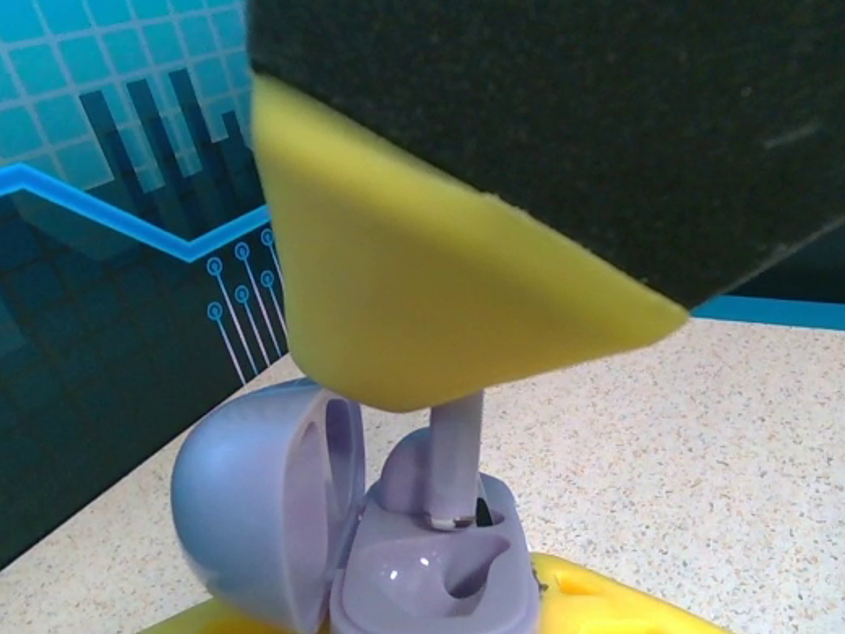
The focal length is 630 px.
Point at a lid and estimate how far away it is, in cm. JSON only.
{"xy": [268, 474], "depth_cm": 5.6}
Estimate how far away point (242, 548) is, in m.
0.054
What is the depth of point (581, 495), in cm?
42.9
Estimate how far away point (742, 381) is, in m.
0.500
